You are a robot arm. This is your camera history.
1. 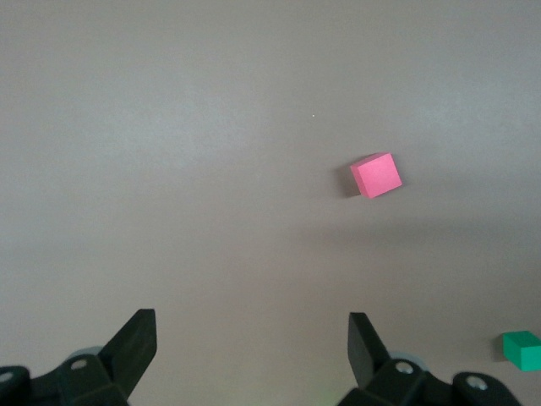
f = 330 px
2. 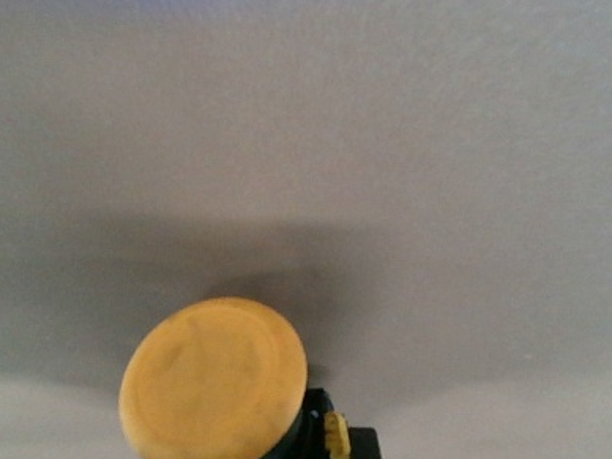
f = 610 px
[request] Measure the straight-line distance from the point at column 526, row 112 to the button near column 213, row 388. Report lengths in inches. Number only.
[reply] 3.0
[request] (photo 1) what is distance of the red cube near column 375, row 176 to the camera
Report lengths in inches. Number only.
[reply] 21.7
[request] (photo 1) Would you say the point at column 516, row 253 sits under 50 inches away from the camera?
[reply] Yep.
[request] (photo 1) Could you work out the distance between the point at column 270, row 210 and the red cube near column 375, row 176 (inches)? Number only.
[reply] 7.9
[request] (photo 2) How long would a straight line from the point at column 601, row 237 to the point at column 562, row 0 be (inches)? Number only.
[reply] 2.3
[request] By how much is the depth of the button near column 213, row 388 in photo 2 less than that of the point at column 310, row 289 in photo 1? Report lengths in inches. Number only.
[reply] 21.1
